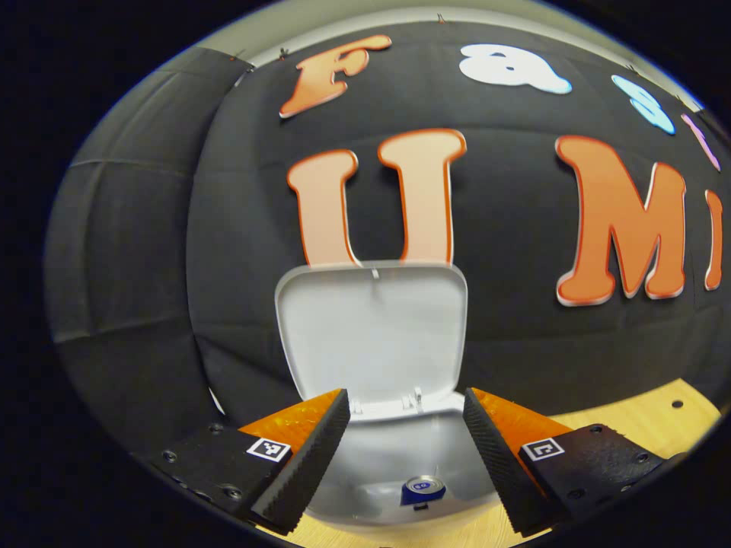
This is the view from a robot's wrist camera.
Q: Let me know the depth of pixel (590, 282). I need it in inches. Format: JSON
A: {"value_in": 11}
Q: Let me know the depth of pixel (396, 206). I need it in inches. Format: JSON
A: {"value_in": 16}
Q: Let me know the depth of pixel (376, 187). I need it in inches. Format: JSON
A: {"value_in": 17}
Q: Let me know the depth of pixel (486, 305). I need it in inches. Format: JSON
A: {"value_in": 14}
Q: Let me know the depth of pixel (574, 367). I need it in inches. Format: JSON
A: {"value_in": 13}
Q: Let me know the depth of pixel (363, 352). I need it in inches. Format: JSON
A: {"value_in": 11}
